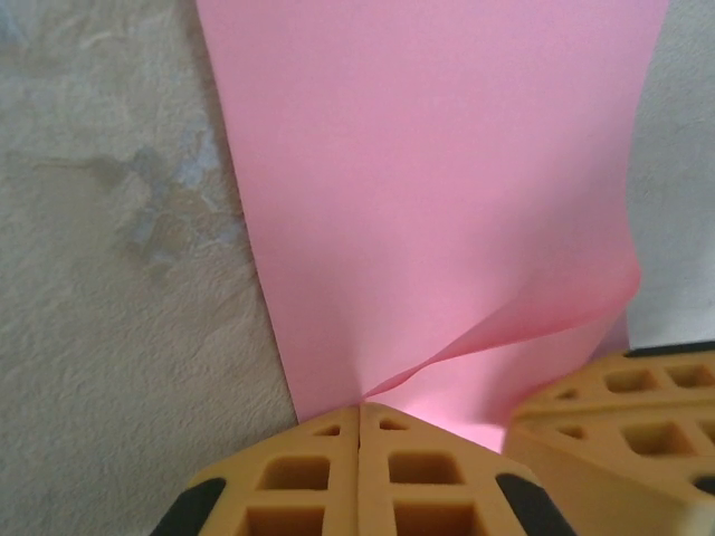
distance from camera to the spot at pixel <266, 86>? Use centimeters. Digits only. 6.1
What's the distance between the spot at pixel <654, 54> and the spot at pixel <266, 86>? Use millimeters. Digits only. 94
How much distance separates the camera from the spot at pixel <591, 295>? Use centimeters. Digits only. 12.0
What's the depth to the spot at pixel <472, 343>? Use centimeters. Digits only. 10.2
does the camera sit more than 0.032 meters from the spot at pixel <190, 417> Yes.
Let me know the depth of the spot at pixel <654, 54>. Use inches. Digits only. 4.0
